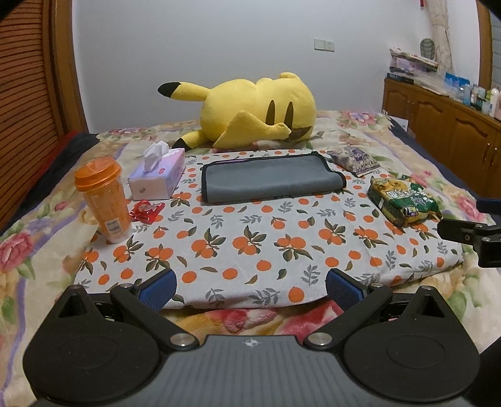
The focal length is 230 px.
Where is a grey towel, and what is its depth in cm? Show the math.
Location: (269, 179)
Edge pixels: (201, 185), (336, 171)
Apparent span = sqrt((336 - 201)^2 + (185 - 171)^2) = 136 px
True span: about 29.7 cm
Distance from the camera = focal length * true span / apparent span = 230 * 29.7 / 136 = 50.2 cm
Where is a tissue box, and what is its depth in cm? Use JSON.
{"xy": [157, 179], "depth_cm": 43.9}
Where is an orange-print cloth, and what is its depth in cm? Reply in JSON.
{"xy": [250, 241], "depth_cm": 36.5}
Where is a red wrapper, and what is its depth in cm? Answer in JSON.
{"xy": [145, 209], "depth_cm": 41.5}
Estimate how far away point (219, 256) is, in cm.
34.0
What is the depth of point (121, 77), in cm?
135.7
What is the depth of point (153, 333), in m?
0.062
